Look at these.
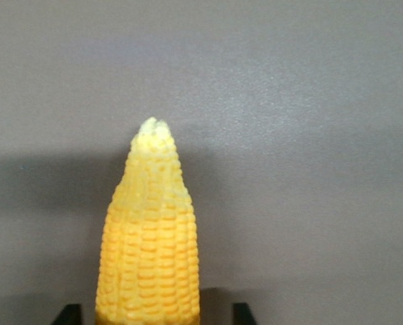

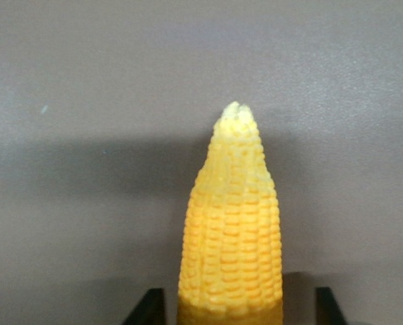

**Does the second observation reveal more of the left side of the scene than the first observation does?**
Yes

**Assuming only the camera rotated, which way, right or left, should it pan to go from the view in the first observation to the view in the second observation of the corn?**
Left

